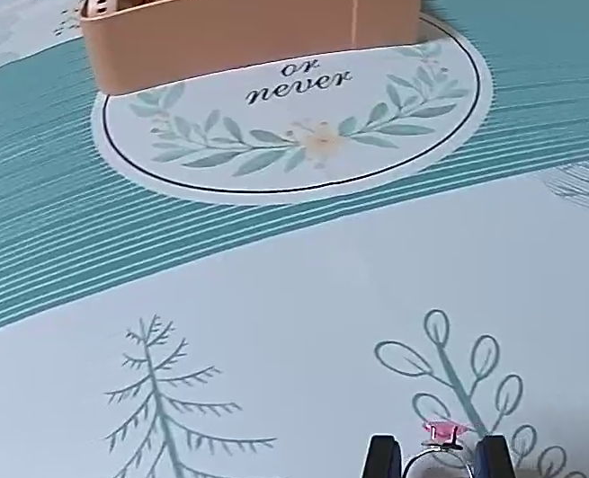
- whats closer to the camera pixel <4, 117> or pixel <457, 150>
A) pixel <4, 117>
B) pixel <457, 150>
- B)
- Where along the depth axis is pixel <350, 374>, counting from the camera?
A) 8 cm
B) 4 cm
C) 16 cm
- C)
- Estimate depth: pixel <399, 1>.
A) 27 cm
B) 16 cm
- A)
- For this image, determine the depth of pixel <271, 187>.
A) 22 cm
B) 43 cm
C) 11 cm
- A)
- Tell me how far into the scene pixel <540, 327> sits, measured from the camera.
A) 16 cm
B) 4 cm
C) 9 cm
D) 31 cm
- A)
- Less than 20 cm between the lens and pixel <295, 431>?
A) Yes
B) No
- A)
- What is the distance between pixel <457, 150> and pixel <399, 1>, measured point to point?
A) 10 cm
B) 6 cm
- A)
